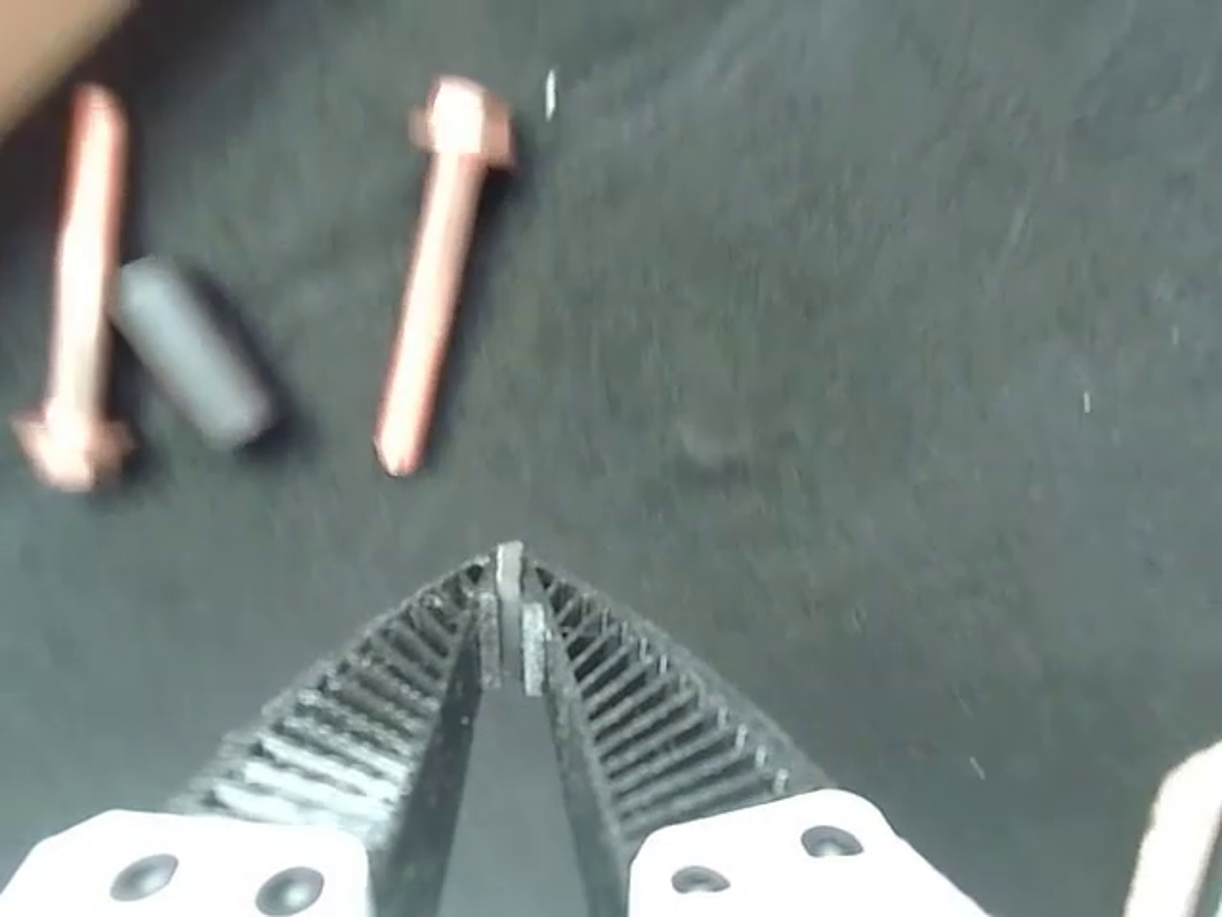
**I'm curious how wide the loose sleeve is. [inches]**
About 0.7 in.

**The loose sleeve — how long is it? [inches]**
About 1.7 in.

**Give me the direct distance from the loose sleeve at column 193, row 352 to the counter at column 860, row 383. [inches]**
About 5.3 in.

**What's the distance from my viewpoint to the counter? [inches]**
About 7.0 in.

